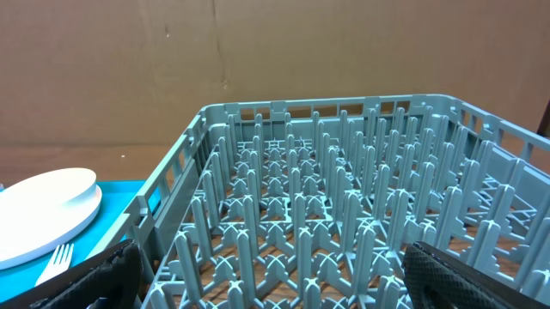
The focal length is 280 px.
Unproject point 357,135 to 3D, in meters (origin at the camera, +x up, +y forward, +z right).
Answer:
(0.027, 0.424, 0.129)

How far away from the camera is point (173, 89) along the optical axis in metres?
0.59

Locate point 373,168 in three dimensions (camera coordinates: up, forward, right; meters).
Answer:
(-0.022, 0.386, 0.140)

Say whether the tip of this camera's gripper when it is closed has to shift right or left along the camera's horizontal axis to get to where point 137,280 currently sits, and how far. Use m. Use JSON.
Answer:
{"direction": "left", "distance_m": 0.045}

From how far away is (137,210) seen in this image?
0.27 metres

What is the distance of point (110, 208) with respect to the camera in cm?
42.3

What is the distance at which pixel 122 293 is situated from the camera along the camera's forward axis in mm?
84

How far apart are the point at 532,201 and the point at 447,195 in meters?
0.16

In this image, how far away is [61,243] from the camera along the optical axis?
0.34 m

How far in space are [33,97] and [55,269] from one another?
491 mm

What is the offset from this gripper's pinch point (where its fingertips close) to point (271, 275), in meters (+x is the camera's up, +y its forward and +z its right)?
(-0.091, 0.189, 0.000)

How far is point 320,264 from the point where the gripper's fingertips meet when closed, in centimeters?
21.6

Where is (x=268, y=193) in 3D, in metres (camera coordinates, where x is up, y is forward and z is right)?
(-0.062, 0.426, -0.006)

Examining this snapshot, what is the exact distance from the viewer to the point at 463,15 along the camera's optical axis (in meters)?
0.51

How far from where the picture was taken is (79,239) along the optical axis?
0.36 m

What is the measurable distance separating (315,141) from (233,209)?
0.770ft

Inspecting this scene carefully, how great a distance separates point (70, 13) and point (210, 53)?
0.28m

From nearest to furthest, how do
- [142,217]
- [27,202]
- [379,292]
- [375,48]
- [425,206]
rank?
1. [379,292]
2. [142,217]
3. [425,206]
4. [27,202]
5. [375,48]

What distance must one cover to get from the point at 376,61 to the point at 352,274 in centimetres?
42.4

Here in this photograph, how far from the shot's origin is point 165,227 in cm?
31.5

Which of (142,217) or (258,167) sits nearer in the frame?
(142,217)

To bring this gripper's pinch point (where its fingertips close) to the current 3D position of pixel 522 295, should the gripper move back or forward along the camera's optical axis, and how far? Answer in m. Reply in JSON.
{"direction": "back", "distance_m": 0.035}

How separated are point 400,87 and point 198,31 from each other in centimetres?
42.1

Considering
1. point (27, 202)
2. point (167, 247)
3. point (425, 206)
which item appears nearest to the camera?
point (167, 247)

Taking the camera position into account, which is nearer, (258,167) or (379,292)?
(379,292)

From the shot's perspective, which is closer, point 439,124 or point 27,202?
point 27,202

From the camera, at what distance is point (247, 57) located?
55.9 centimetres
